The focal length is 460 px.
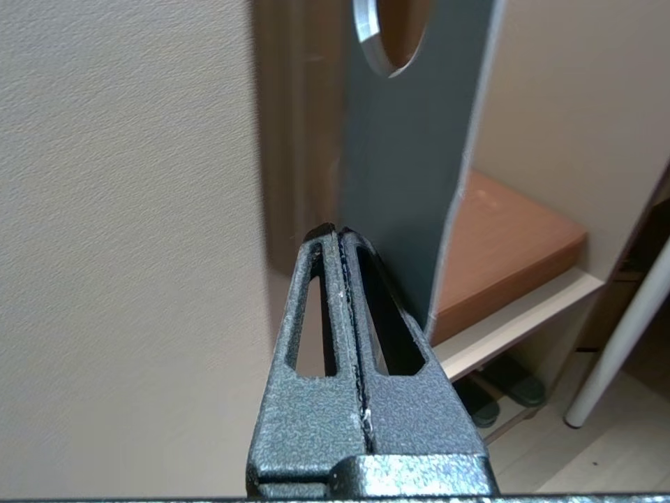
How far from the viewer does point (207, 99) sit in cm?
15.5

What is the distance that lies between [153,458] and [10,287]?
13.5cm

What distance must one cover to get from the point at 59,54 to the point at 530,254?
0.791m

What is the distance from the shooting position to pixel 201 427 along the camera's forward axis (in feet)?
0.808

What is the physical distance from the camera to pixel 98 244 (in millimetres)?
156

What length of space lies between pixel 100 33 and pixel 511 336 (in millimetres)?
763

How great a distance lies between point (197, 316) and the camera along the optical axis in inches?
8.03

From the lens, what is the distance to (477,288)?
722mm

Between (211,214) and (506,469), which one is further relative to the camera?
(506,469)

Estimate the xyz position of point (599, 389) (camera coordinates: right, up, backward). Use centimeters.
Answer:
(56.9, -29.8, -102.2)

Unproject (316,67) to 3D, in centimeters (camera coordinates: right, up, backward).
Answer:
(-0.7, 6.3, -15.6)

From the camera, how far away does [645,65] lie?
2.371 feet

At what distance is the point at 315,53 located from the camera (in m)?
0.153

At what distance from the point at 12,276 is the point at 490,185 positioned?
3.086 feet

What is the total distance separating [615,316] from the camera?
1.200 meters

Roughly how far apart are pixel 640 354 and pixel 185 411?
140.3 centimetres

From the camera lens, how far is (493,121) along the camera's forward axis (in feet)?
3.175

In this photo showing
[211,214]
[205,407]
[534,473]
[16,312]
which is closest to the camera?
[16,312]

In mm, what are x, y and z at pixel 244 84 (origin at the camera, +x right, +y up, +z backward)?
(-33, 60, -161)

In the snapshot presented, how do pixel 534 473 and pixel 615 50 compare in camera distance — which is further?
pixel 534 473

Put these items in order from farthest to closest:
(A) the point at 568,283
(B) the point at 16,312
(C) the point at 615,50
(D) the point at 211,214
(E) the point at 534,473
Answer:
1. (E) the point at 534,473
2. (A) the point at 568,283
3. (C) the point at 615,50
4. (D) the point at 211,214
5. (B) the point at 16,312

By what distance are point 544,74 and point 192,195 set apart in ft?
2.809

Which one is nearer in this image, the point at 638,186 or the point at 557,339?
the point at 638,186
